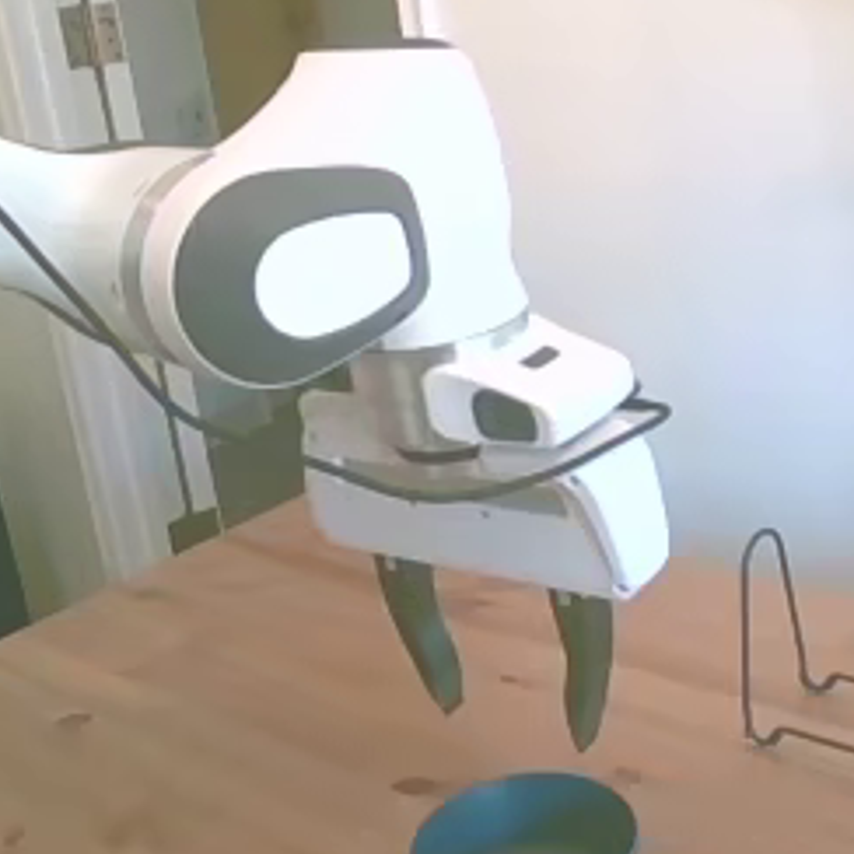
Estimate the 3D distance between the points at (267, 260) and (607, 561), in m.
0.199
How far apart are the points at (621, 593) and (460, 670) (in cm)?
15.8
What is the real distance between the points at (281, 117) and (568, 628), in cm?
26.6
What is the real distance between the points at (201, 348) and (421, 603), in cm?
22.7
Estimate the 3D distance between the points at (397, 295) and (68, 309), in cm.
15.8
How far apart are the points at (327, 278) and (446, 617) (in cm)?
24.8
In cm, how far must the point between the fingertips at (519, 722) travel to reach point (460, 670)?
4.5
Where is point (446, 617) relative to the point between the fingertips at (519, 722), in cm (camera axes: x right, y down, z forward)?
-3.8, -5.0, 1.3
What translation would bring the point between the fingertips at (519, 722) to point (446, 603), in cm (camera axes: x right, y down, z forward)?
-3.8, -5.8, 1.3
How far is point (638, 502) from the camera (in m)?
0.597
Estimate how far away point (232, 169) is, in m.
0.530
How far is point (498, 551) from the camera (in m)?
0.636
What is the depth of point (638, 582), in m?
0.596
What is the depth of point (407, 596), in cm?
69.9
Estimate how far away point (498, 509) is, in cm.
62.8
